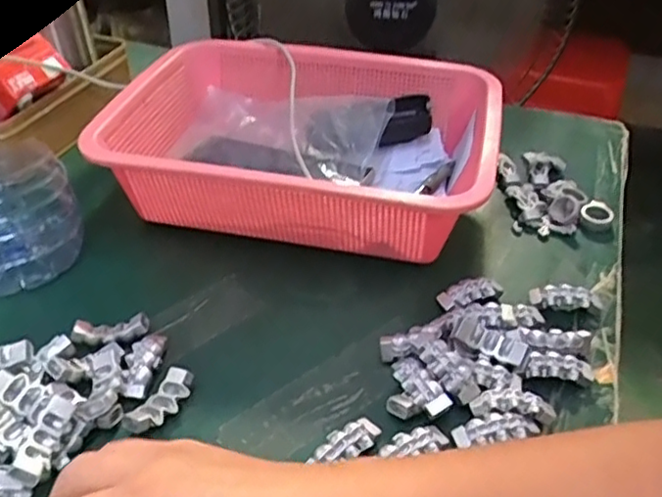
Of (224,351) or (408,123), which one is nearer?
(224,351)

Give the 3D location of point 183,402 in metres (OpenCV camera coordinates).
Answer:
(-0.088, 0.092, 0.387)

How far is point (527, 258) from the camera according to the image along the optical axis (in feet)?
1.65

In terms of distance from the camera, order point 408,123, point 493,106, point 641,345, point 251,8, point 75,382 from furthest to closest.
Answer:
point 641,345
point 251,8
point 408,123
point 493,106
point 75,382

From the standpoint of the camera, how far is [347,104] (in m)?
0.55

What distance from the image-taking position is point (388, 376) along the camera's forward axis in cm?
40.3

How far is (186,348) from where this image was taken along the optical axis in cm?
42.3

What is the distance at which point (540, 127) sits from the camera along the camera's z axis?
0.65m

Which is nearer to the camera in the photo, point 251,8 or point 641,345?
point 251,8

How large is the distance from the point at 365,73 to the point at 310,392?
1.030 feet

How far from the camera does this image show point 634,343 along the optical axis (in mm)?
1491

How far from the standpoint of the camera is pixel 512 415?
37.0 cm

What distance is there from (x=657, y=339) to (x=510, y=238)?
1144mm

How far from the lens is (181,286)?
1.556 feet

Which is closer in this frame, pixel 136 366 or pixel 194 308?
pixel 136 366

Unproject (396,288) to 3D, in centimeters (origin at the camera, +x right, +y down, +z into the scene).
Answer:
(4.7, 2.9, 47.4)

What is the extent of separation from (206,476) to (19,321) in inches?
10.29

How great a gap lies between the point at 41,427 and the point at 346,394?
0.17 m

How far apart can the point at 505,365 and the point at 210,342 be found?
0.622 feet

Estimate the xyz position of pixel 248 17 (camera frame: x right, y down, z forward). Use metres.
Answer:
(-0.094, -0.262, 0.736)

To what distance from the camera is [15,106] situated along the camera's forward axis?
1.761ft

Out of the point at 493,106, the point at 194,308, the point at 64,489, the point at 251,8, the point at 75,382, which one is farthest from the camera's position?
the point at 251,8

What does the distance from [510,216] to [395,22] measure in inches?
10.73
